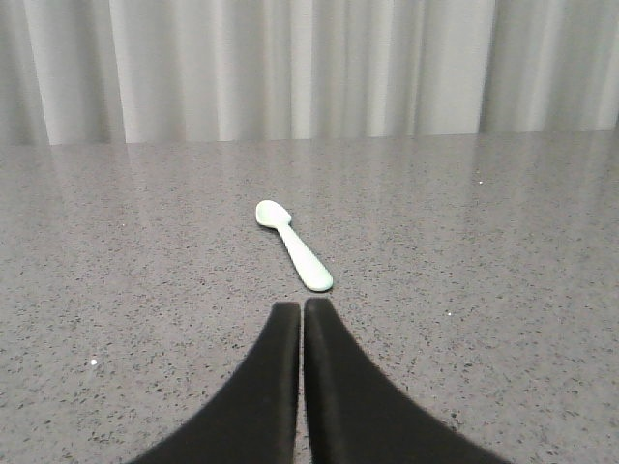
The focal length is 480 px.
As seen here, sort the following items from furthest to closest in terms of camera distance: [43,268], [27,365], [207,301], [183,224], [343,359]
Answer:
[183,224], [43,268], [207,301], [27,365], [343,359]

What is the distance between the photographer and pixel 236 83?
74.2 cm

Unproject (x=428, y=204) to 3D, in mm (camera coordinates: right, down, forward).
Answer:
(138, -7, 507)

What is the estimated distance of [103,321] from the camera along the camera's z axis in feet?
1.046

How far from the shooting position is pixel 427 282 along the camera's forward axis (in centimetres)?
36.0

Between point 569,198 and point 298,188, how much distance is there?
0.960 feet

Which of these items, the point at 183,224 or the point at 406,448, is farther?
the point at 183,224

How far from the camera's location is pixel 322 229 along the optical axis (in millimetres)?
448

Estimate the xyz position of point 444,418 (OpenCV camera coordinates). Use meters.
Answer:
(0.073, 0.103, 0.241)

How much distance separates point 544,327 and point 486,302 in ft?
0.126

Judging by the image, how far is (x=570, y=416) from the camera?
24.2cm

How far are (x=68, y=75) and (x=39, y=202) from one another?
294 millimetres

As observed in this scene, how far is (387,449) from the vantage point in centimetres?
6.1

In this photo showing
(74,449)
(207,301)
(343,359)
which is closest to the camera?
(343,359)

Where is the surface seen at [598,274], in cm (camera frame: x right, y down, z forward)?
(22.9, 4.8, 37.0)

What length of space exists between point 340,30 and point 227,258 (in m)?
0.496

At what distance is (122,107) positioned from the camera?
0.726m

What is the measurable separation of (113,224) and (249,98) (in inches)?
14.71

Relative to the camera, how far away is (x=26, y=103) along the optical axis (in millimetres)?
771

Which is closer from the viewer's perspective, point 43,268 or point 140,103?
point 43,268

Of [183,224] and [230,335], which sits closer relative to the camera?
[230,335]

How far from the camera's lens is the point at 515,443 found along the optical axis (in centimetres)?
22.8

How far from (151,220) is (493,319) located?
0.318m
